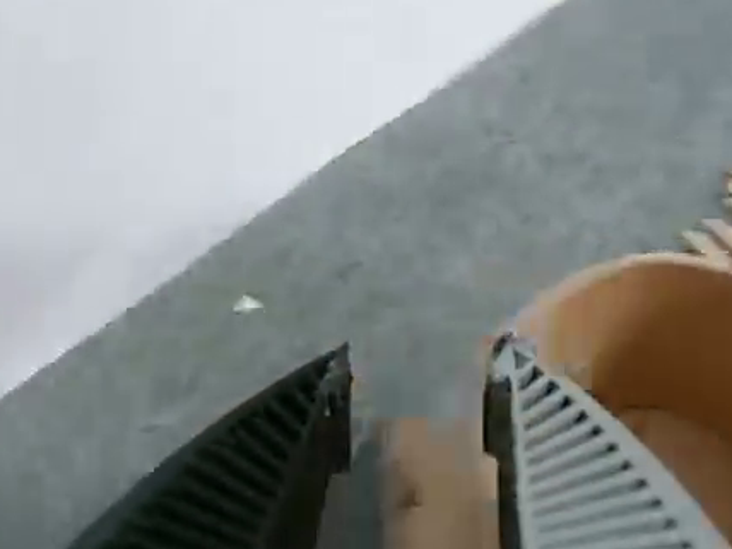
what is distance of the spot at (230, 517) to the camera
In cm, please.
Around 9.5 centimeters.
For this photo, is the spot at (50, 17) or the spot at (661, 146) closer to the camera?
The spot at (50, 17) sits closer.
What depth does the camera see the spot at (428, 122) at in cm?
The spot at (428, 122) sits about 42.1 centimeters away.
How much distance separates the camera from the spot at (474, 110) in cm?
The camera is 41.5 centimeters from the spot at (474, 110).
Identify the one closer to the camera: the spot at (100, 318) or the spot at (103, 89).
Looks like the spot at (103, 89).
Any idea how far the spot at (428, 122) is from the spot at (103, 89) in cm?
About 17.1 centimeters, straight-line.
